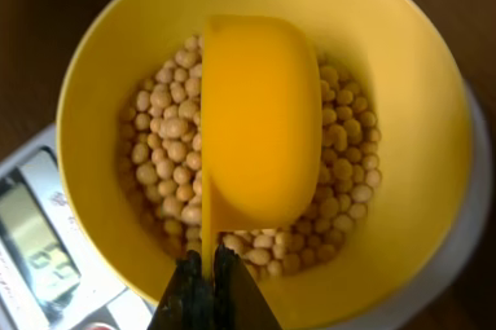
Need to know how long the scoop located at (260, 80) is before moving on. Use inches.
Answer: It's about 2.2 inches long.
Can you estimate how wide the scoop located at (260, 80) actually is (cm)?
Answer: Maybe 2.9 centimeters.
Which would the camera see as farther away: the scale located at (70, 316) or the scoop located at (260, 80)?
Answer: The scale is further away.
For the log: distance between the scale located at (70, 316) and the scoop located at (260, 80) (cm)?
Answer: My estimate is 13.3 centimeters.
